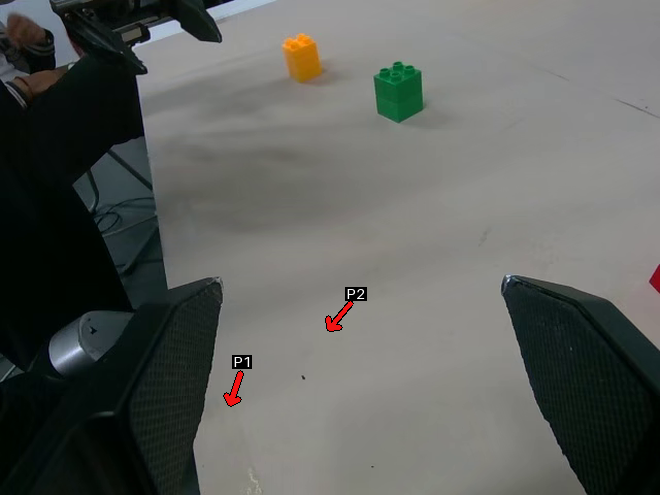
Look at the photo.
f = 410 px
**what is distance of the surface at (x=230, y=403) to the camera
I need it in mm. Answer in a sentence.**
The surface at (x=230, y=403) sits 200 millimetres from the camera.

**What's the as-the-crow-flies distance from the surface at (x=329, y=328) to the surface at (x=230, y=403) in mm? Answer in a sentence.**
Going straight from the surface at (x=329, y=328) to the surface at (x=230, y=403) covers 62 millimetres.

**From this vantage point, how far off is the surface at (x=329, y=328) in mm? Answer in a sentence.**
The depth at the surface at (x=329, y=328) is 218 millimetres.

